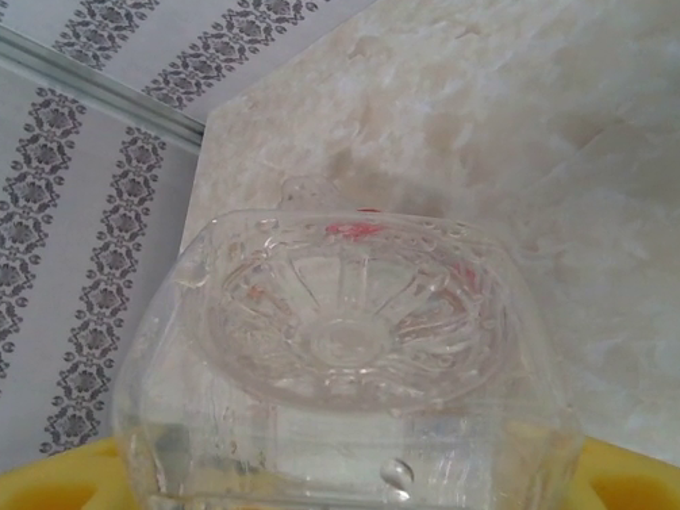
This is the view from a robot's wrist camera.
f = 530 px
The distance from the camera to the surface at (537, 332) is 34 centimetres.
The distance from the camera to the surface at (519, 240) is 37 centimetres.
The distance from the camera to the surface at (245, 188) is 70 centimetres.
The distance from the camera to the surface at (129, 126) is 84 centimetres.
The distance from the camera to the surface at (659, 14) is 34 centimetres.
The distance from the camera to the surface at (648, 503) is 7 centimetres.
The surface at (85, 394) sits 74 centimetres from the camera.
